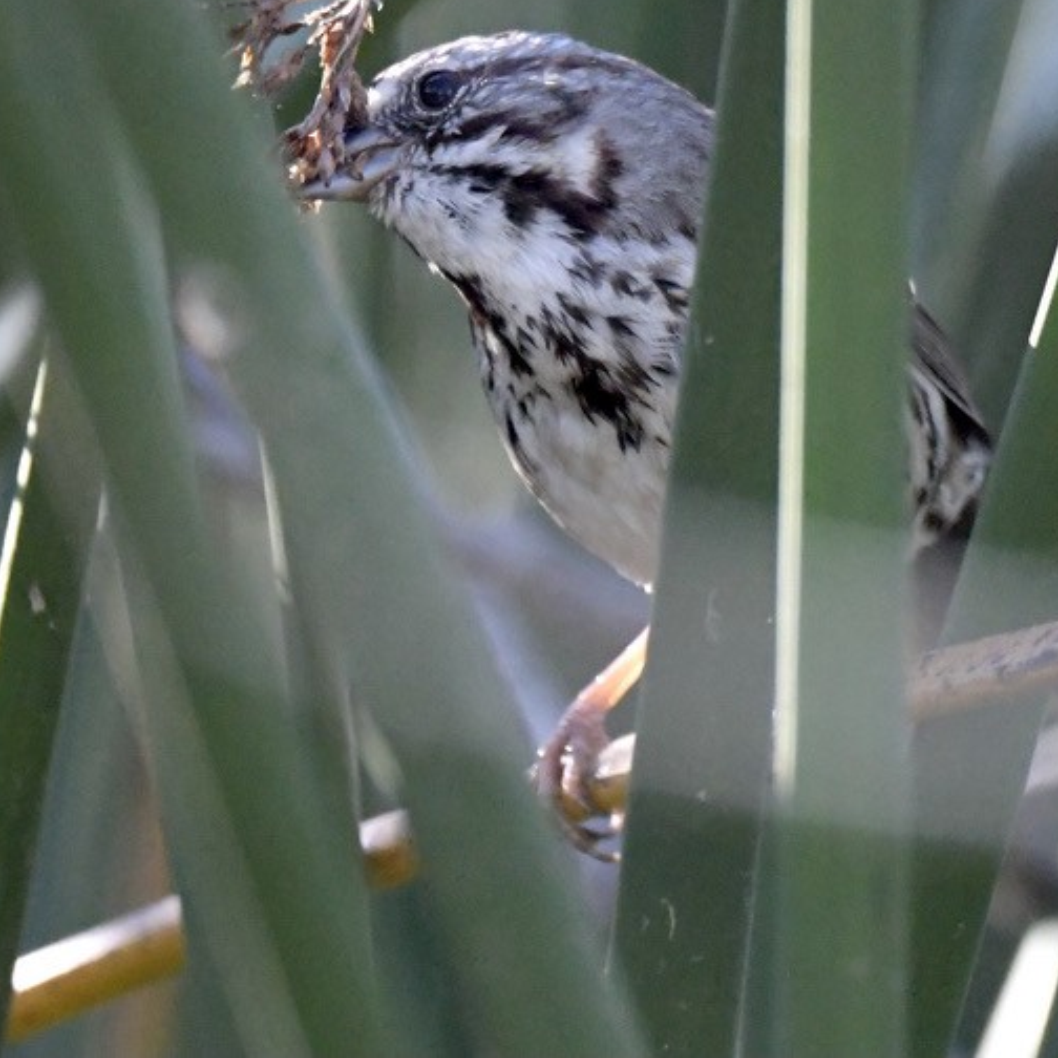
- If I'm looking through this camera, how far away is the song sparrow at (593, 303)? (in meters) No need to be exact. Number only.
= 0.38
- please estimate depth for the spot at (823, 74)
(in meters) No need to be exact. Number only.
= 0.23
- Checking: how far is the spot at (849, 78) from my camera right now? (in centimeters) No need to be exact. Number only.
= 23
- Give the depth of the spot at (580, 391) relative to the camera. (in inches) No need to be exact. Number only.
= 15
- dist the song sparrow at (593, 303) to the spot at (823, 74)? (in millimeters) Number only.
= 153
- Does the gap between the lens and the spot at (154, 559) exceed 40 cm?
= No.
